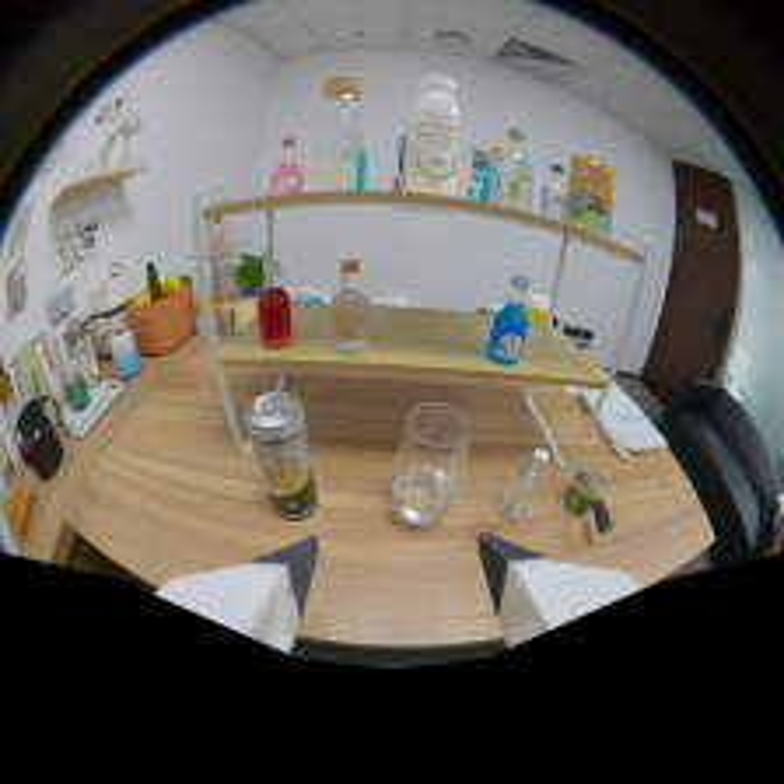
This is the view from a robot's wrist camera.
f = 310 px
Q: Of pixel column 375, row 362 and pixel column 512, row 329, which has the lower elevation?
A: The one that's lower is pixel column 375, row 362.
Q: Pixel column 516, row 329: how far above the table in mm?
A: Pixel column 516, row 329 is 204 millimeters above the table.
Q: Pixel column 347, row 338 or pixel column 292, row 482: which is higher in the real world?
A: Of pixel column 347, row 338 and pixel column 292, row 482, pixel column 347, row 338 is higher.
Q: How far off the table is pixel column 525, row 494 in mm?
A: Measured up from the table, pixel column 525, row 494 is at 51 millimeters.
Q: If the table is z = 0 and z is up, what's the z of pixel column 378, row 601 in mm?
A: Pixel column 378, row 601 is 0 millimeters above the table.
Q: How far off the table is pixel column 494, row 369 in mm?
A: Pixel column 494, row 369 is 159 millimeters above the table.
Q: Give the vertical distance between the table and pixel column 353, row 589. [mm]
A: Measured up from the table, pixel column 353, row 589 is at 0 millimeters.
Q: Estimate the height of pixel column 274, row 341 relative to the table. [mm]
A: Relative to the table, the height of pixel column 274, row 341 is 169 millimeters.
